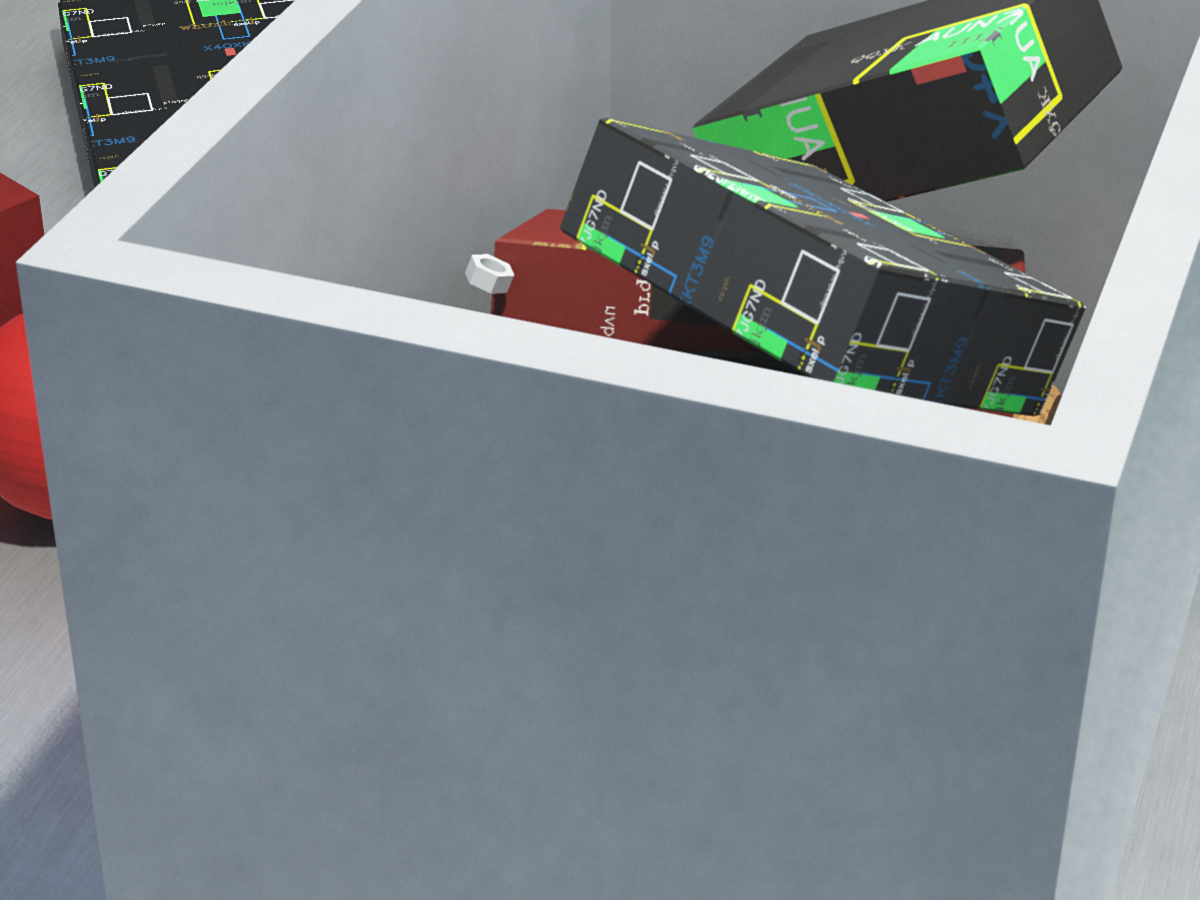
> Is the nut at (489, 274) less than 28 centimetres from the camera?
nope
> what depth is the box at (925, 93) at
60 centimetres
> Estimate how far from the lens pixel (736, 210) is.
52 centimetres
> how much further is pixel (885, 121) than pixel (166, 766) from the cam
8 centimetres
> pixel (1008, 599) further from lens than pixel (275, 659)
nope
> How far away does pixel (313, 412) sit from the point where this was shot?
46 centimetres
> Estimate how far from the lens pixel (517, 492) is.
46 centimetres
